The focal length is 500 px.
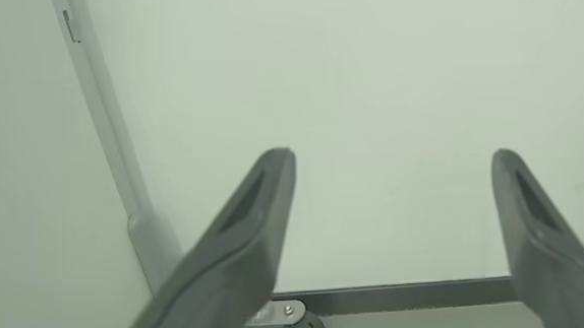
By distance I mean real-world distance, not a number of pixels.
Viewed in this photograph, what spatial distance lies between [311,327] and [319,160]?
257 mm

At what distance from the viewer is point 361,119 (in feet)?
2.14

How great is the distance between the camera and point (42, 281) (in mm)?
573

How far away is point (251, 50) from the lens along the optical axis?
0.64 metres

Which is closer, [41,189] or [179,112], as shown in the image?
[41,189]

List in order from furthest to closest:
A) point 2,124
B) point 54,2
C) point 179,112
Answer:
point 179,112
point 54,2
point 2,124

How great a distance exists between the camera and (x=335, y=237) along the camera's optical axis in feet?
2.47

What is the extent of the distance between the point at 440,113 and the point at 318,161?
0.591 ft

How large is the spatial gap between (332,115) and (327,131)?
0.083ft

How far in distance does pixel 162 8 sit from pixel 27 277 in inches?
13.05

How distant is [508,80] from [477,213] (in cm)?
20.6

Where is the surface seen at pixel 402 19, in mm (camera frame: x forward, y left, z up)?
(582, -134, 175)

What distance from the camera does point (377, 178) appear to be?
2.268 ft

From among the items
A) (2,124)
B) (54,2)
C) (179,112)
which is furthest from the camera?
(179,112)

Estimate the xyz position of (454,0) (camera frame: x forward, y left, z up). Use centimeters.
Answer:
(55.8, -19.2, 19.5)

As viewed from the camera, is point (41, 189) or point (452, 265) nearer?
point (41, 189)

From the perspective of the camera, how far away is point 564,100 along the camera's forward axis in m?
0.59

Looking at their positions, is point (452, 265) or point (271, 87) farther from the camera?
point (452, 265)

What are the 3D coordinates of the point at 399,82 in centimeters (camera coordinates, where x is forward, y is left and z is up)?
(62.0, -13.8, 10.4)

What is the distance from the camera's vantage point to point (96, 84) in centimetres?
67.8

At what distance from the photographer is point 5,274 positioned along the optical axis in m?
0.53

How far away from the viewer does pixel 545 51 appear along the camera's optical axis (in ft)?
1.85

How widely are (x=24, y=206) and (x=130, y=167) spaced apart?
7.43 inches
